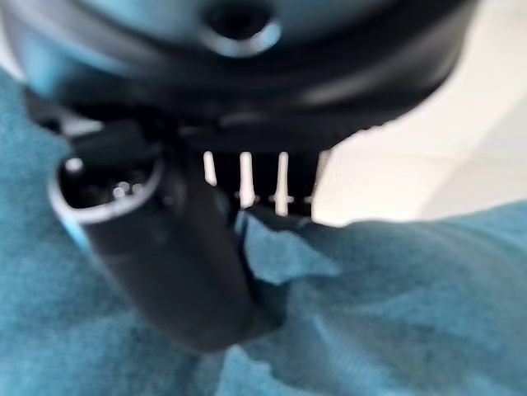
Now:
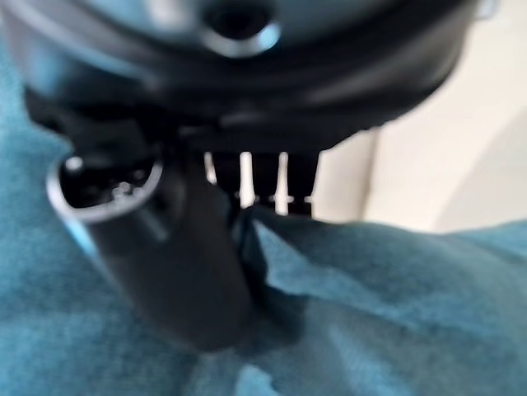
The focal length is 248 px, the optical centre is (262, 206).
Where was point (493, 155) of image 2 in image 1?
[419, 143]
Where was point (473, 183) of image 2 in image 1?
[401, 164]
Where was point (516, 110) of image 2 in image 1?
[445, 106]
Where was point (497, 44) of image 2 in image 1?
hidden
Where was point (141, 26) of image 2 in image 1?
on the gripper
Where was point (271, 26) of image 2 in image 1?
on the gripper
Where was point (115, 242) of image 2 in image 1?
on the gripper
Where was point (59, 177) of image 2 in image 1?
on the gripper
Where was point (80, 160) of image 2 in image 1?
on the gripper
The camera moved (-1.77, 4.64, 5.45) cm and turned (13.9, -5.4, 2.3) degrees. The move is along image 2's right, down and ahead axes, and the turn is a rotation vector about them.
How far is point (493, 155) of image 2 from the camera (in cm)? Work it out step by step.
In image 1: (419, 143)
Lens distortion: small
Corrected for the turn = (419, 143) rotated by (-13.9, 5.4, -2.3) degrees = (446, 196)
Disparity in x = 446 - 493 = -47 px
Pixels from centre = 446 - 262 = 184 px
Depth = (focal length · move right - pixels from centre · move ahead) / disparity = (248 · (-1.77) - 184 · 5.45) / (-47) = (-438.96 - 1002.8) / (-47) = -1441.76 / (-47) = 30.7 cm
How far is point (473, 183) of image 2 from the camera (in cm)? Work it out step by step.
In image 1: (401, 164)
Lens distortion: small
Corrected for the turn = (401, 164) rotated by (-13.9, 5.4, -2.3) degrees = (431, 218)
Disparity in x = 431 - 473 = -42 px
Pixels from centre = 431 - 262 = 169 px
Depth = (focal length · move right - pixels from centre · move ahead) / disparity = (248 · (-1.77) - 169 · 5.45) / (-42) = (-438.96 - 921.05) / (-42) = -1360.01 / (-42) = 32.4 cm
